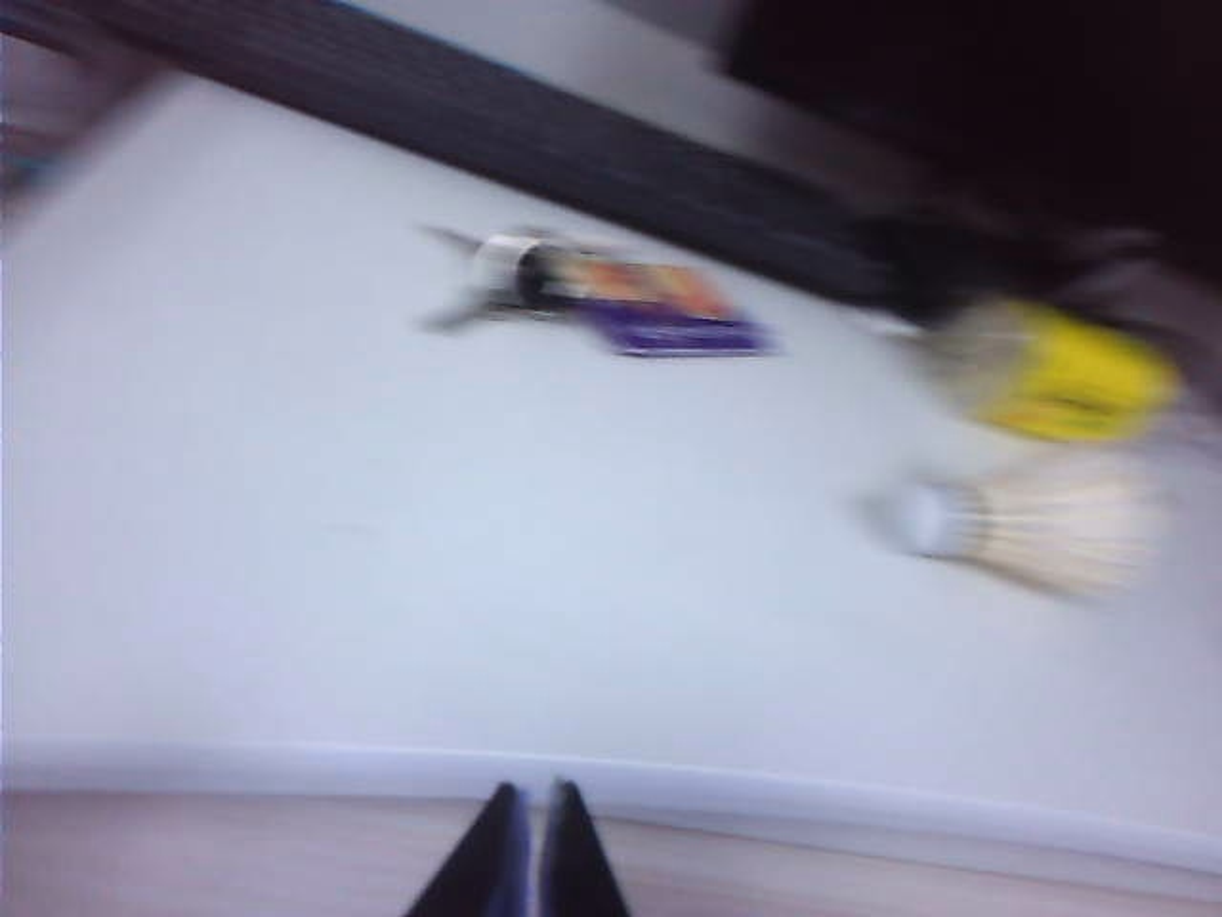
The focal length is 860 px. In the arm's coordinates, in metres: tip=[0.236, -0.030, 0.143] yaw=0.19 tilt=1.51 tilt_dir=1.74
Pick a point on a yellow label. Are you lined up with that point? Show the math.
Yellow label: pixel (1089, 381)
Going straight down, the gripper lands: below the image
Gap right in the image ≈ 0.270 m
Gap up in the image ≈ 0.337 m
Image right, in the arm's axes = (cos(yaw), sin(yaw)) = (cos(0.19), sin(0.19)) = (0.982, 0.189)
Image up, in the arm's axes = (-sin(yaw), cos(yaw)) = (-0.189, 0.982)
Move = gap right · image right + gap up · image up = 0.270 · (0.982, 0.189) + 0.337 · (-0.189, 0.982) = (0.201, 0.382) m
New position = tip + move = (0.236, -0.030) + (0.201, 0.382) = (0.437, 0.352) m
Length of the move = √(0.201² + 0.382²) = 0.432 m
Lined up (within 0.02 m)? 0.432 ≥ 0.02, so no
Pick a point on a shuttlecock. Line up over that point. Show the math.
Shuttlecock: pixel (1072, 524)
Going straight down, the gripper lands: below the image
Gap right in the image ≈ 0.203 m
Gap up in the image ≈ 0.201 m
Image right, in the arm's axes = (cos(yaw), sin(yaw)) = (cos(0.19), sin(0.19)) = (0.982, 0.189)
Image up, in the arm's axes = (-sin(yaw), cos(yaw)) = (-0.189, 0.982)
Move = gap right · image right + gap up · image up = 0.203 · (0.982, 0.189) + 0.201 · (-0.189, 0.982) = (0.161, 0.236) m
New position = tip + move = (0.236, -0.030) + (0.161, 0.236) = (0.397, 0.206) m
Length of the move = √(0.161² + 0.236²) = 0.286 m
Lined up before moving (within 0.02 m)? 0.286 ≥ 0.02, so no
